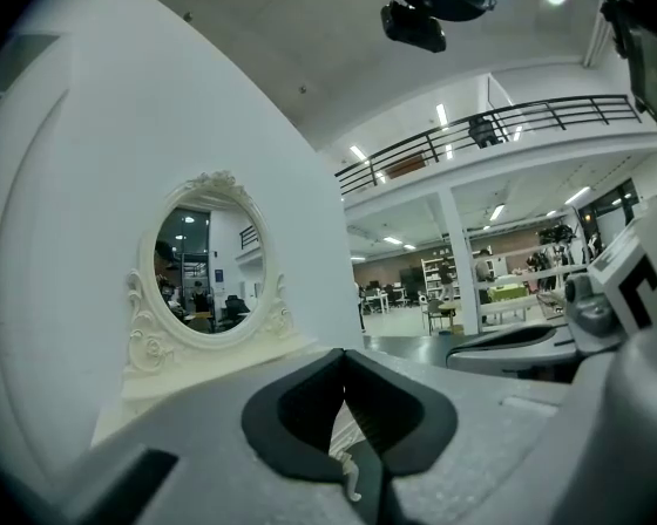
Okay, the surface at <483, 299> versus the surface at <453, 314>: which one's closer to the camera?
the surface at <483, 299>
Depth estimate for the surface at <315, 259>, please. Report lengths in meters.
around 1.10 metres
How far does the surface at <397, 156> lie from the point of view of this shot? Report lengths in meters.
around 2.92 metres
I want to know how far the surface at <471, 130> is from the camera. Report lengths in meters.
around 1.99 metres
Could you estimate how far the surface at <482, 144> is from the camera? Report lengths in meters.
around 1.96 metres
